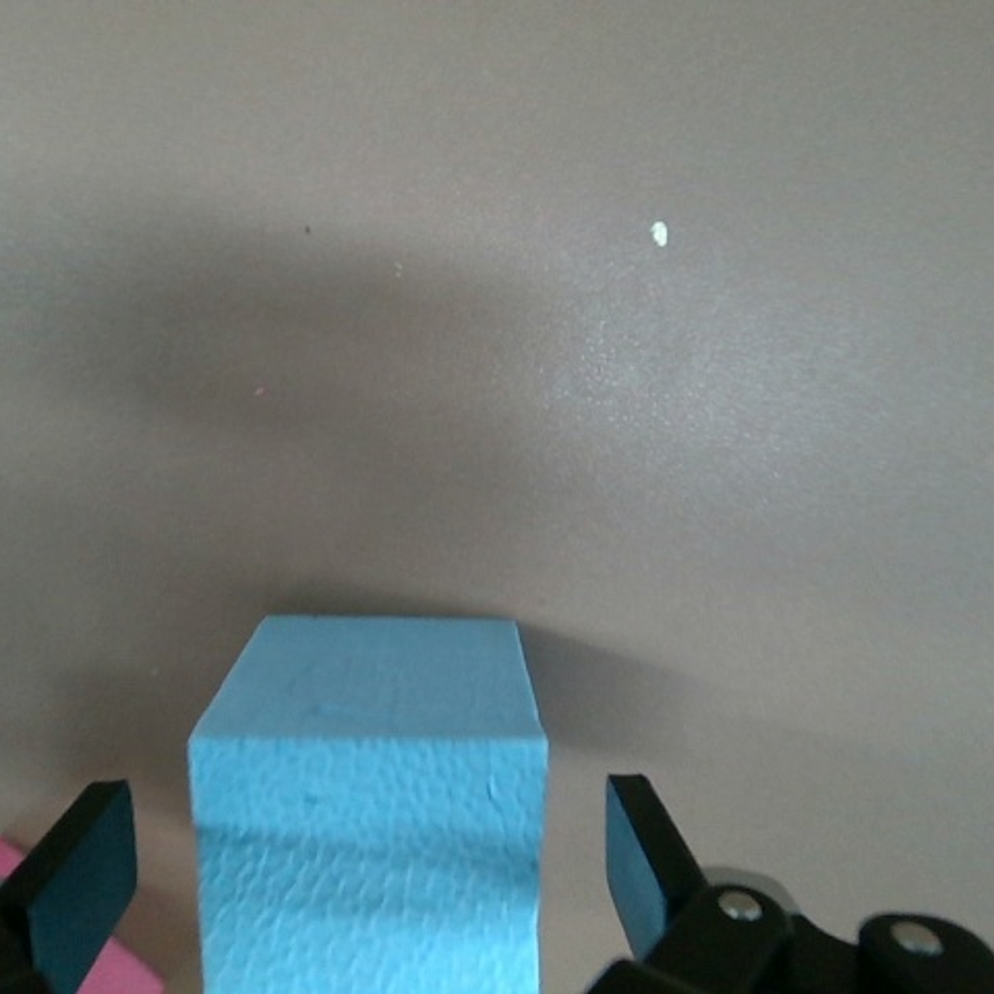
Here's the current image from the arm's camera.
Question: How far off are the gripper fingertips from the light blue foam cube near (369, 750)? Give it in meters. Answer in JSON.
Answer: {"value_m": 0.041}

